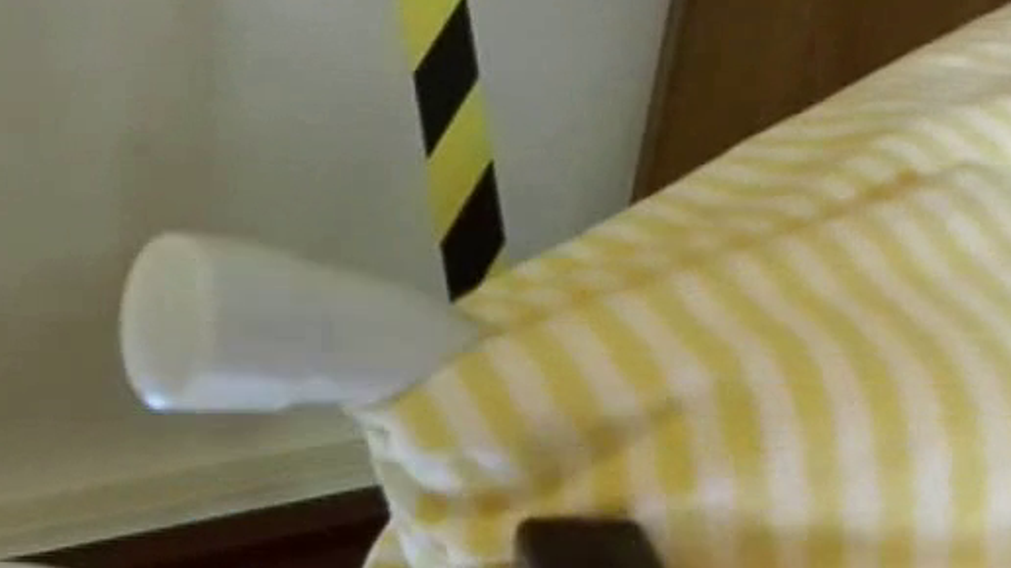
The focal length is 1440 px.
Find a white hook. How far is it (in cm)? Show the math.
Pixel: (283, 328)
Edge pixels: (298, 257), (298, 408)
Span in pixels = 408 - 257 = 151 px
True span ≈ 1.6 cm
Depth = focal length * true span / span in pixels = 1440 * 1.6 / 151 = 15.3 cm
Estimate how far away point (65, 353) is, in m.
1.650
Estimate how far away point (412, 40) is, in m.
0.827
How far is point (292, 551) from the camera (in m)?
1.728
